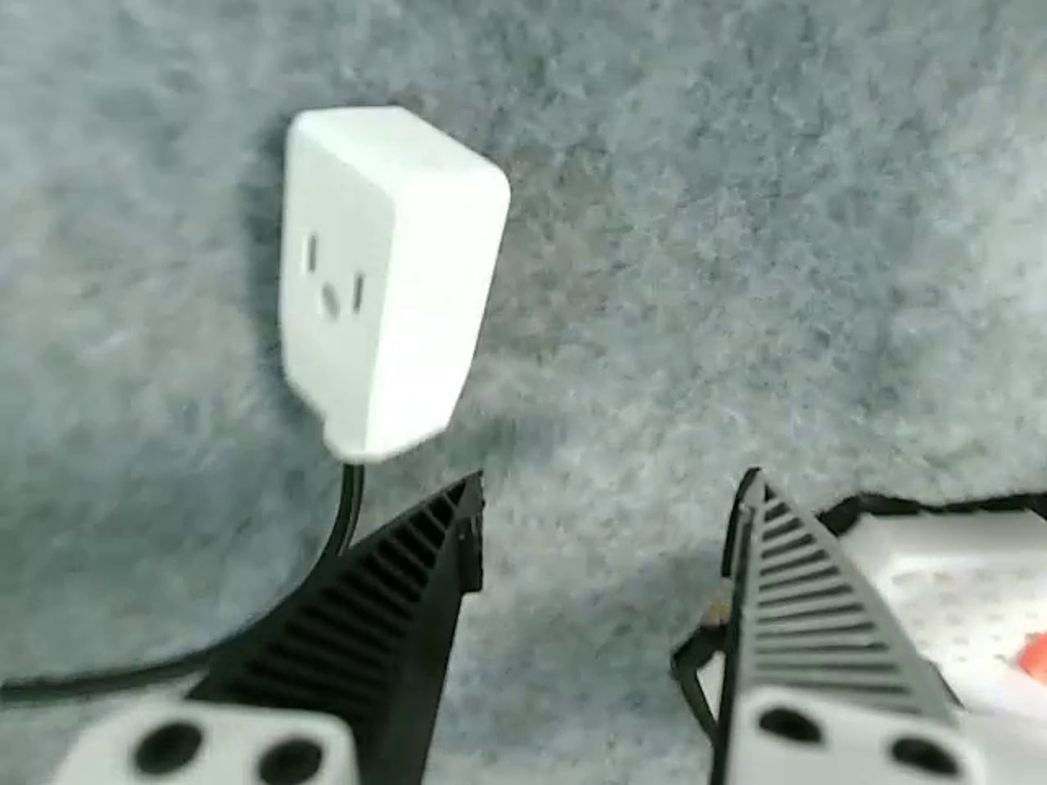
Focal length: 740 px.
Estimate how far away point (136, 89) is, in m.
0.114
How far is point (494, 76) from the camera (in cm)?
12.0
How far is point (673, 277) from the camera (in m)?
0.142
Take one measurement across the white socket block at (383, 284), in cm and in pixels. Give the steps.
Real size ≈ 3.6 cm
Edge pixels: (279, 280), (489, 289)
Size in pixels = √((489 - 279)² + (289 - 280)²) = 210 px
